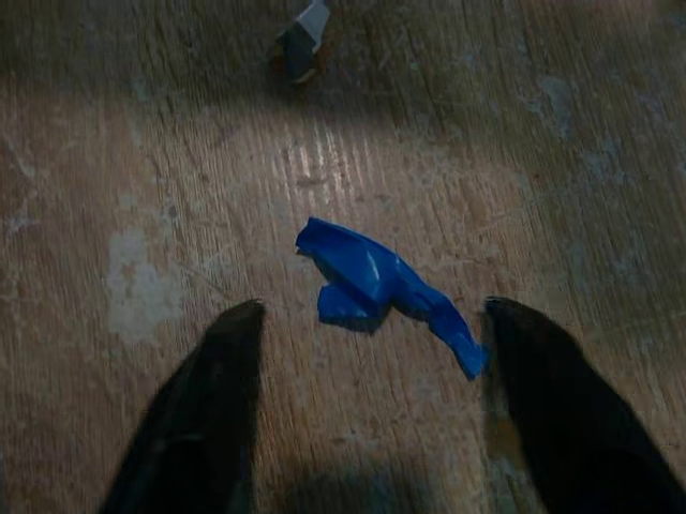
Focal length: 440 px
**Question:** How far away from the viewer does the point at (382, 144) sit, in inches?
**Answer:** Looks like 4.7 inches.

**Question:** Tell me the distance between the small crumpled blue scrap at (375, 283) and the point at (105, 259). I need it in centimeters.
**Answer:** The distance is about 7.0 centimeters.

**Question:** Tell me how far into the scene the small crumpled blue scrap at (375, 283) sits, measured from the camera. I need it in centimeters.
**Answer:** 10.5 centimeters from the camera.

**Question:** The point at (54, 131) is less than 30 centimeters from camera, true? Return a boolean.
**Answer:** True

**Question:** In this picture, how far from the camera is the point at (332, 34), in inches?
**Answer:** I'd estimate 5.0 inches.

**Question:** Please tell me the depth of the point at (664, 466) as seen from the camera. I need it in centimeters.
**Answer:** 6.3 centimeters.

